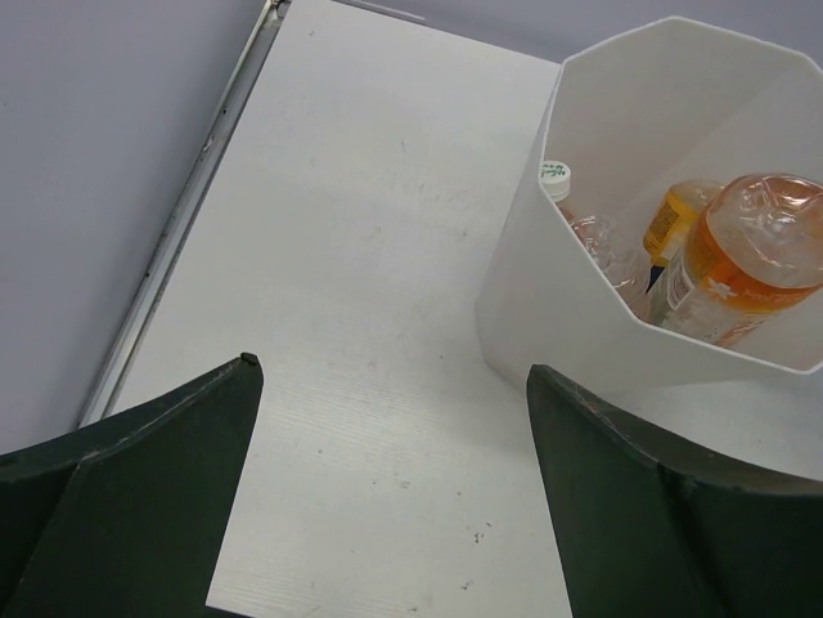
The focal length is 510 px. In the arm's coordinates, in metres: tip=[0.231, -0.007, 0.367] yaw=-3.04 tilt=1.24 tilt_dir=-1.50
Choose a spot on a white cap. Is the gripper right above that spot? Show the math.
White cap: pixel (556, 174)
Going straight down, the gripper lands at: (365, 459)
Gap right in the image ≈ 0.115 m
Gap up in the image ≈ 0.172 m
Image right, in the arm's axes = (cos(yaw), sin(yaw)) = (cos(-3.04), sin(-3.04)) = (-0.995, -0.101)
Image up, in the arm's axes = (-sin(yaw), cos(yaw)) = (0.101, -0.995)
Move = gap right × image right + gap up × image up = 0.115 × (-0.995, -0.101) + 0.172 × (0.101, -0.995) = (-0.097, -0.183) m
Target = tip + move = (0.231, -0.007) + (-0.097, -0.183) = (0.134, -0.190) m
Distance to move = √((-0.097)² + (-0.183)²) = 0.207 m
Lined up (within 0.02 m)? 0.207 ≥ 0.02, so no
